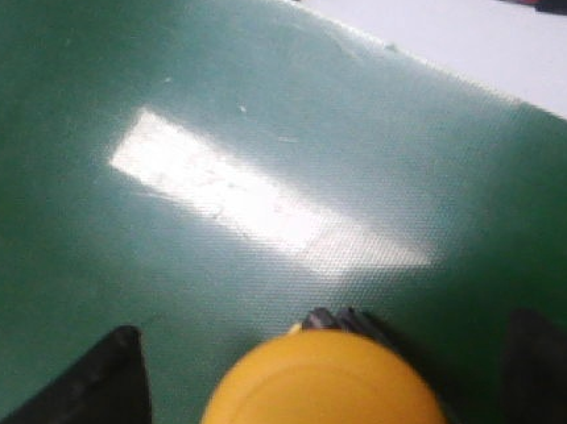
- measured depth of pixel (534, 257): 162 mm.
- pixel (86, 387) distance from viewpoint: 93 mm.
- range to pixel (547, 269): 161 mm.
- z offset pixel (529, 86) from pixel (32, 356): 50 mm.
